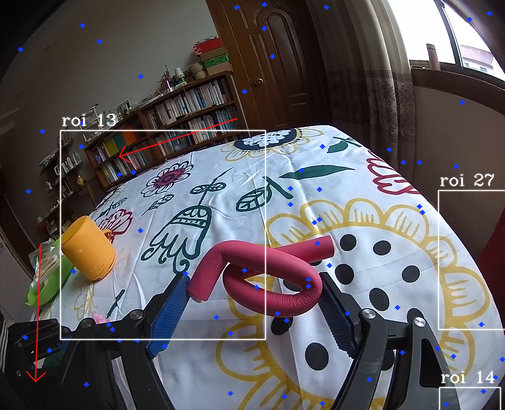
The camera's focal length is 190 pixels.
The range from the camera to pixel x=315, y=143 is 359 mm.
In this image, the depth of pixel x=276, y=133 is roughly 444 mm.
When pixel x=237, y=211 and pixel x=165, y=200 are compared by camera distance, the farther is pixel x=165, y=200.
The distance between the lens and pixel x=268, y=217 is 221 mm.
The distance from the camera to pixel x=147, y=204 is 347 mm.
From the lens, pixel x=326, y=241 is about 115 mm away.
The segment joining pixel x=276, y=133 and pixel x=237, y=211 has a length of 296 mm.
